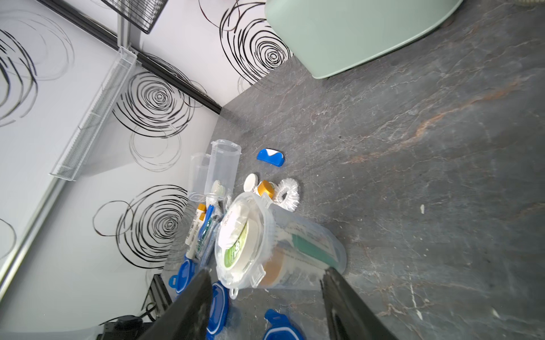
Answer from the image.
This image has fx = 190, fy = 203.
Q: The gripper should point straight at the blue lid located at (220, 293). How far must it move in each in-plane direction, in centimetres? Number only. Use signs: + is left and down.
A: (+9.6, +29.3)
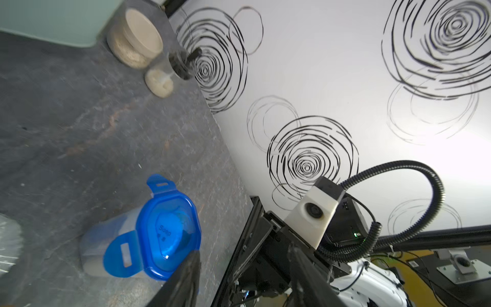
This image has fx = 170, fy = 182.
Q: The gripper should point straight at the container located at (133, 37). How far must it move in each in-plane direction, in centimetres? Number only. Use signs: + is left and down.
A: (+20.8, -12.8)
